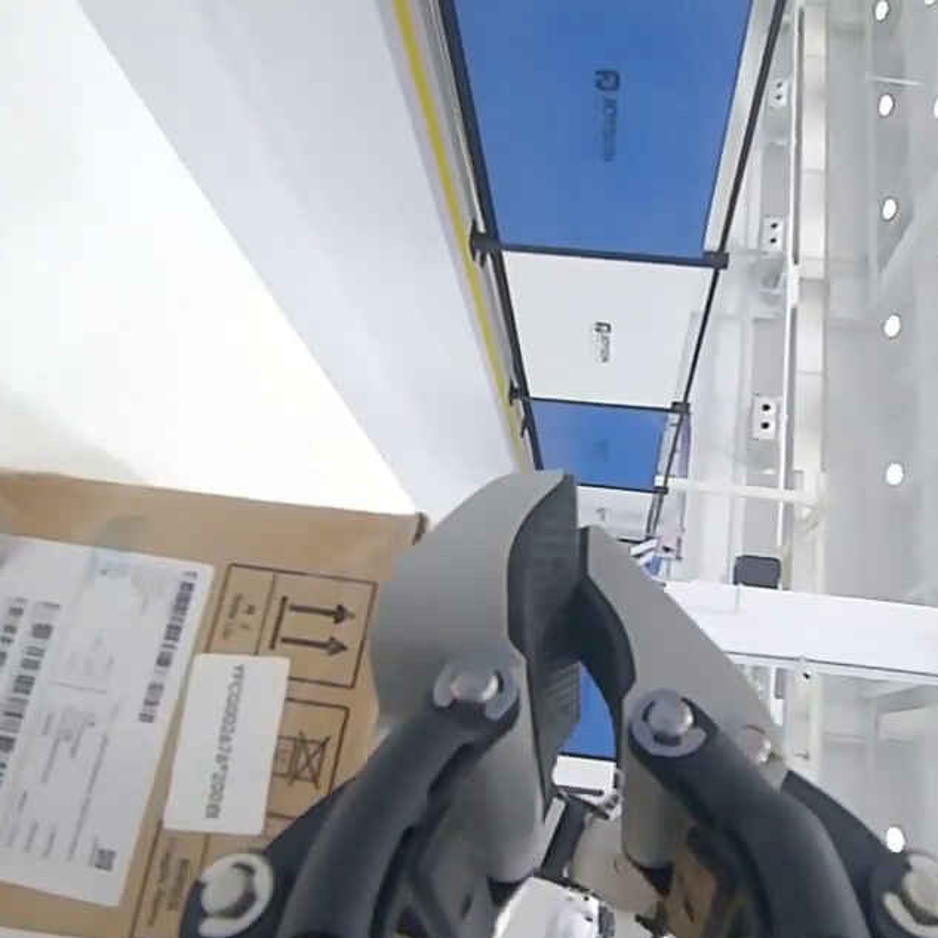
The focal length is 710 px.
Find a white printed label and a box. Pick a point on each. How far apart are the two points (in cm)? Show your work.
White printed label: pixel (231, 710), depth ≈ 20.8 cm
Box: pixel (125, 682), depth ≈ 21.0 cm
Difference across the image ≈ 3.6 cm
Depth difference = 21.0 - 20.8 = 0.2 cm
Distance = √(difference across the image² + depth difference²) = √(3.6² + 0.2²) = 3.6 cm
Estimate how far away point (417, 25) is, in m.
2.187
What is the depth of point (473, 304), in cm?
341.0
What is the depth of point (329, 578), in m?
0.219
